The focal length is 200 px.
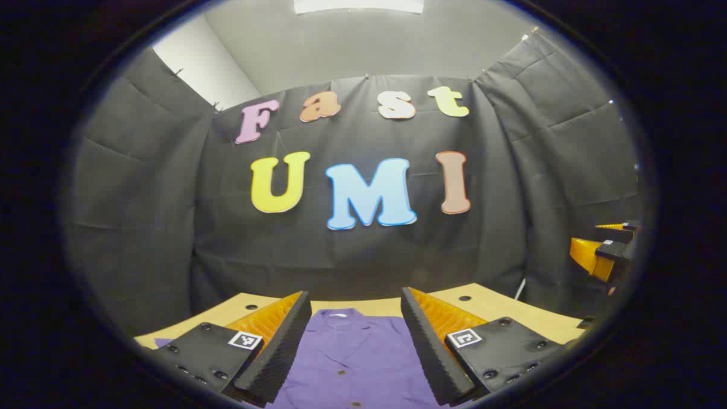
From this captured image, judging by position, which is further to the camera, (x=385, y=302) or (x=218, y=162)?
(x=218, y=162)

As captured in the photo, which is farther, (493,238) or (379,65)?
(379,65)

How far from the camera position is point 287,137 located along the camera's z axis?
1054 mm

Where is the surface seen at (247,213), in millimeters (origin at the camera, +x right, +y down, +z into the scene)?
(-672, 62, 963)

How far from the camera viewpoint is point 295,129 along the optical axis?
1.060 m

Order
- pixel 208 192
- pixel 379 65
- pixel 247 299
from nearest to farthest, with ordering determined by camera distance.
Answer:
pixel 247 299 < pixel 208 192 < pixel 379 65

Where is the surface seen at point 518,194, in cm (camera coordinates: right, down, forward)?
(82.6, -5.9, 77.4)

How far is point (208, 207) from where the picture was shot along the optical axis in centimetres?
101.2

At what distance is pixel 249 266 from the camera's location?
896 mm

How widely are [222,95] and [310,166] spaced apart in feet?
8.570

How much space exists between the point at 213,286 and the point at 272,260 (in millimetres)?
616

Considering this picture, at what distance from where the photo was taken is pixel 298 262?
880 millimetres

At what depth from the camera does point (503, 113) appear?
74.9 cm

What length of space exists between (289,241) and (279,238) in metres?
0.064

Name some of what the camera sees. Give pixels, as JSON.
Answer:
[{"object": "purple button-up shirt", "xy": [356, 362]}, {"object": "wooden table", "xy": [501, 307]}]

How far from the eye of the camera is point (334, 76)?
2593 mm

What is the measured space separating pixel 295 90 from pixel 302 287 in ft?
4.972

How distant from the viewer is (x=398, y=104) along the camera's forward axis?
102.0 centimetres
